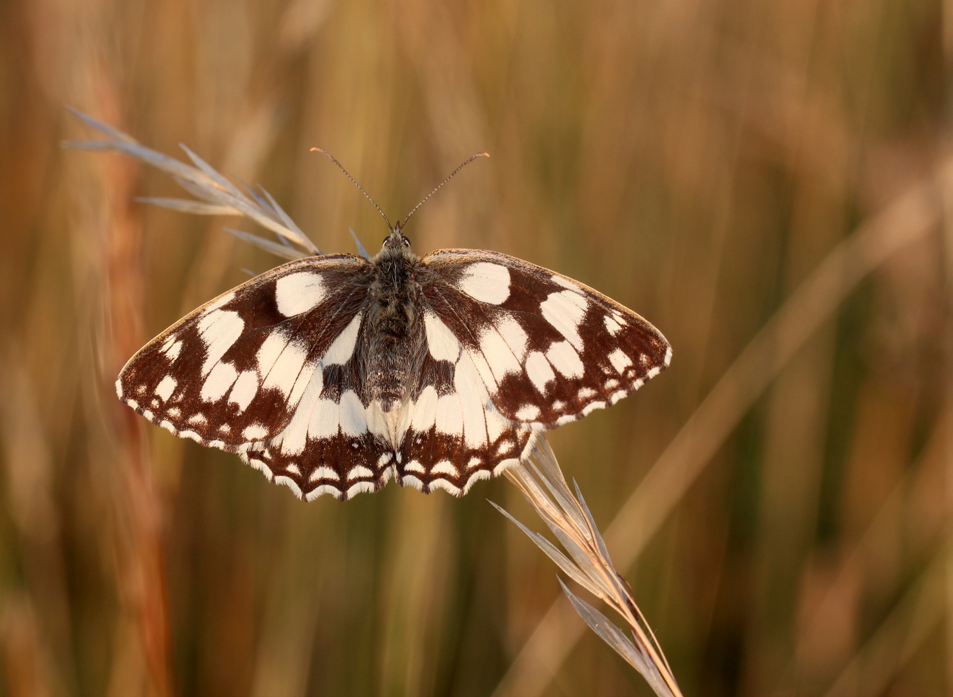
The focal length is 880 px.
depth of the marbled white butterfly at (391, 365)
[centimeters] It's about 8.1 centimeters away.
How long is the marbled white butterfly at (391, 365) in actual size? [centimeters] Roughly 5.0 centimeters at its longest.
